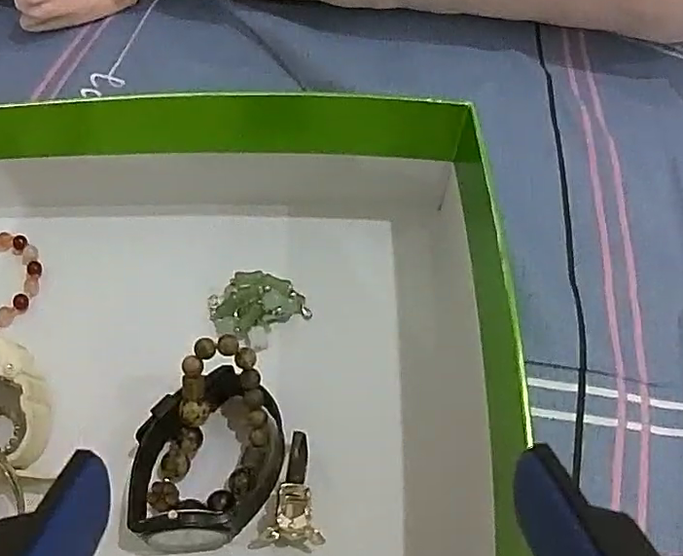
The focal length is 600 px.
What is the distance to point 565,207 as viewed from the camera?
1.004 feet

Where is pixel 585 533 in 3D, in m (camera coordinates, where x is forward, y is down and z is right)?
(0.081, 0.039, 0.038)

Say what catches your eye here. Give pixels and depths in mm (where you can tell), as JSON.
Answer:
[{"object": "black watch", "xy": [181, 525], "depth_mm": 182}, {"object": "small gold charm", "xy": [290, 517], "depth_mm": 201}, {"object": "brown bead bracelet", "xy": [220, 413]}]

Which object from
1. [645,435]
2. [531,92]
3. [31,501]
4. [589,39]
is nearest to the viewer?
[31,501]

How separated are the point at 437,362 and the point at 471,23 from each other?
0.261 meters

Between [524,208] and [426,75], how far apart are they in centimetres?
11.0

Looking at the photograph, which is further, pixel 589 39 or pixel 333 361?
pixel 589 39

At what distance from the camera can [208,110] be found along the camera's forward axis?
236 mm

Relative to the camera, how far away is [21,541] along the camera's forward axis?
0.244 ft

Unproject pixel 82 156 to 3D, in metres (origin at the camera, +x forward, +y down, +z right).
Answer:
(0.254, -0.057, -0.119)

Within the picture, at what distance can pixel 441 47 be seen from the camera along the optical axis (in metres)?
0.371

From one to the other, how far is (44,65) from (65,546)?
36.4 centimetres

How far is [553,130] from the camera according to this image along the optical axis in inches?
13.27

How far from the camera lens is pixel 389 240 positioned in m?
0.285

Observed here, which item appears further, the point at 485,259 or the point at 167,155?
the point at 167,155

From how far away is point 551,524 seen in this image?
0.092 metres

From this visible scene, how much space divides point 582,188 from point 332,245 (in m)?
0.147

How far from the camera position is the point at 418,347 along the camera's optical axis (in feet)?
0.838
